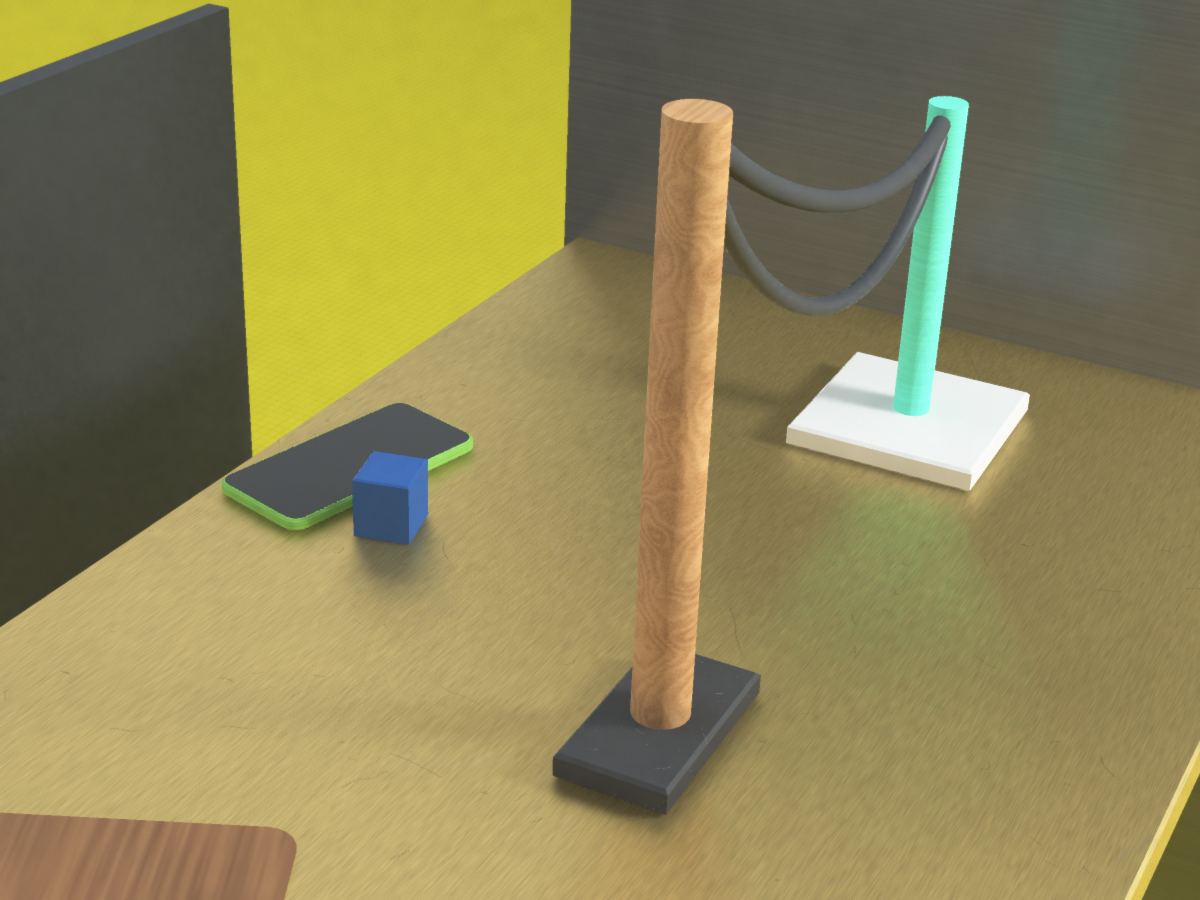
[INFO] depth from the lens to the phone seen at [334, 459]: 121 cm
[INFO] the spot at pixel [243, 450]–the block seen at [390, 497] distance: 72 cm
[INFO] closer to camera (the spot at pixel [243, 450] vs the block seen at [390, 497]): The block seen at [390, 497]
